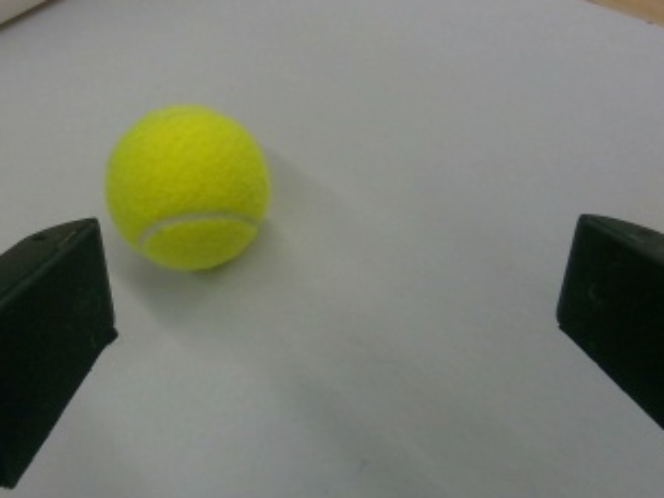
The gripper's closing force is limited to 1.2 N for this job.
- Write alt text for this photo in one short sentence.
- A yellow tennis ball sits on a pale surface between two dark gripper fingers.
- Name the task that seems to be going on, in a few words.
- Picking up a tennis ball
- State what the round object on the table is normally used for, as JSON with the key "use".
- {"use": "playing tennis"}
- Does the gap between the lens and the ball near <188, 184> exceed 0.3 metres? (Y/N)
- N.
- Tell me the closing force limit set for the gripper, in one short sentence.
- The closing force limit is 1.2 N.
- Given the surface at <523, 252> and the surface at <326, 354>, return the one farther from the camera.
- The surface at <523, 252>.
